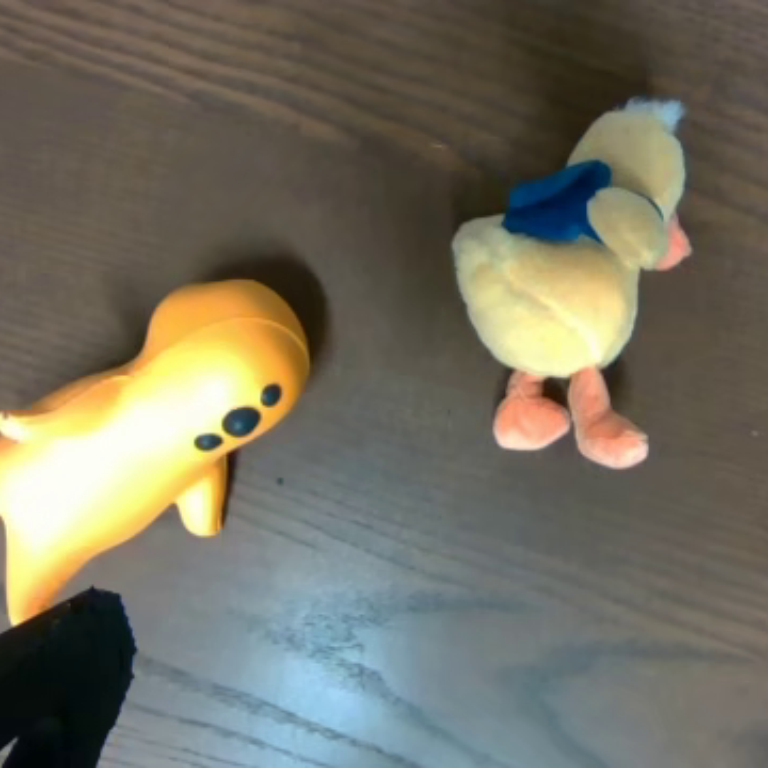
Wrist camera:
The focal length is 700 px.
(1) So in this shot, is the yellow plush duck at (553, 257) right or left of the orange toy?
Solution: Right
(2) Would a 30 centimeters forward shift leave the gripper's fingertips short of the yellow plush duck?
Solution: No
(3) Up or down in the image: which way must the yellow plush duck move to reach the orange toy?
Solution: Down
